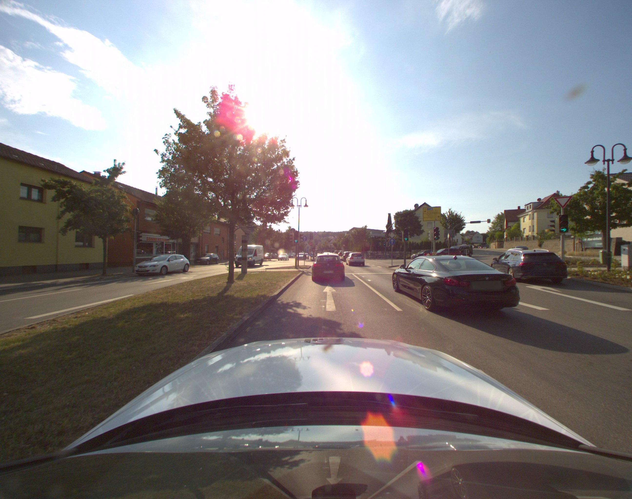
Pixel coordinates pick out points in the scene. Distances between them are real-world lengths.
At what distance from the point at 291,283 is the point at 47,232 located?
18.7m

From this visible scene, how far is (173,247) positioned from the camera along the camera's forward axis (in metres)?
30.8

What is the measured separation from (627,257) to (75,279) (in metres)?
30.4

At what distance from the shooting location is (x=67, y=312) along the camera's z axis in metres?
6.18

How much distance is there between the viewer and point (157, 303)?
6654 mm

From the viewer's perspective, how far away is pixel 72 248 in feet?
59.5

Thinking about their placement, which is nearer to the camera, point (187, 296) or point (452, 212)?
point (187, 296)

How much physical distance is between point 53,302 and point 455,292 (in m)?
11.8

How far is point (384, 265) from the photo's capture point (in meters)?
25.1

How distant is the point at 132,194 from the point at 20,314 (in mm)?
24134

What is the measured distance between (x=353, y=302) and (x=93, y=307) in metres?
7.13

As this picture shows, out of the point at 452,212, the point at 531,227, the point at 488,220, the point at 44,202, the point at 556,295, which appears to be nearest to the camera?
the point at 556,295

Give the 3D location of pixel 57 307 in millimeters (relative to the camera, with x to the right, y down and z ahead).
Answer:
(-7671, 1699, 6890)

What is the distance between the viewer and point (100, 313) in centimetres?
576

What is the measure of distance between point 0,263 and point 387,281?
22547 millimetres

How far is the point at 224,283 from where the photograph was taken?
10.6 meters

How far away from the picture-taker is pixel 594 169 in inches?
680

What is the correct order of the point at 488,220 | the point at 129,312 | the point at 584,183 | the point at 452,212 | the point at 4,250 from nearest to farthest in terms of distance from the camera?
1. the point at 129,312
2. the point at 4,250
3. the point at 584,183
4. the point at 488,220
5. the point at 452,212

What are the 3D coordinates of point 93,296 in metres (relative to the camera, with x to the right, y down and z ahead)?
(-8.36, 1.75, 8.72)

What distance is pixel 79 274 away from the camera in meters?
16.8

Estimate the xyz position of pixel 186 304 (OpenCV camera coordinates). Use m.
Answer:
(-3.73, 1.56, 6.60)

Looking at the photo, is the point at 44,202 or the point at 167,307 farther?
the point at 44,202

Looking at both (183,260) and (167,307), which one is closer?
(167,307)
